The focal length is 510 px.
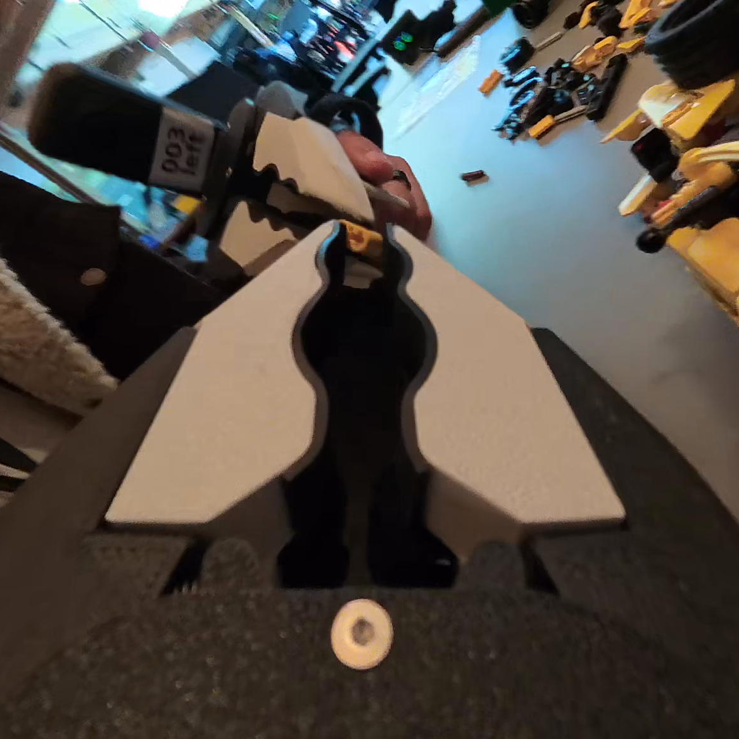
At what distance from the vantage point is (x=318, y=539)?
231mm

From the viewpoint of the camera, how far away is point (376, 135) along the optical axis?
0.736 feet

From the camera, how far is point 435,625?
0.182 feet

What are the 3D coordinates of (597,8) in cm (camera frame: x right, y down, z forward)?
(17.7, -27.9, 35.1)

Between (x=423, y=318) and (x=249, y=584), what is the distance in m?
0.05

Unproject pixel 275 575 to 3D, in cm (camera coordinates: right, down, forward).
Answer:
(-4.0, 8.4, 23.6)

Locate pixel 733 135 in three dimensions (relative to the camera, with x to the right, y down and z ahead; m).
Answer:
(0.110, -0.071, 0.143)

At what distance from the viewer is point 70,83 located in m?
0.20

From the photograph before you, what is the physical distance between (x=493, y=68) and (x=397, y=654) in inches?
21.50

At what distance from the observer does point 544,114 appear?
329 mm

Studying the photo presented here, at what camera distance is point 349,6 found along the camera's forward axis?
4.24 meters

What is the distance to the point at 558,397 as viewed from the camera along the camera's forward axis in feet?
0.27

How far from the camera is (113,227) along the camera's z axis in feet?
1.26

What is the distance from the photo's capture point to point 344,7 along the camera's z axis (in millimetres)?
4320
